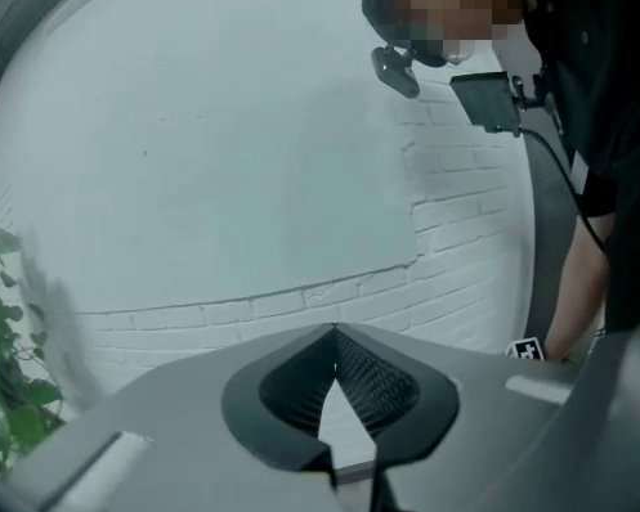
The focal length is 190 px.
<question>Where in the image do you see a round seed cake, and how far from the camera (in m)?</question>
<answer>I'd need a view that shows the round seed cake, and this one doesn't.</answer>
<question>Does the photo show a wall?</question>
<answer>Yes.</answer>
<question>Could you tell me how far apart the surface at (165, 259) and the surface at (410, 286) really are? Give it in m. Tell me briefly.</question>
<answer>Measured in 3D, the distance from the surface at (165, 259) to the surface at (410, 286) is 0.560 m.</answer>
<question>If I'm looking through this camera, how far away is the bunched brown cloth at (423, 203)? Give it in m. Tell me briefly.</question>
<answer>This photo doesn't show any bunched brown cloth.</answer>
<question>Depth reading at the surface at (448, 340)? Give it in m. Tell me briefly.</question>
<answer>The surface at (448, 340) lies at roughly 0.474 m from the camera.</answer>
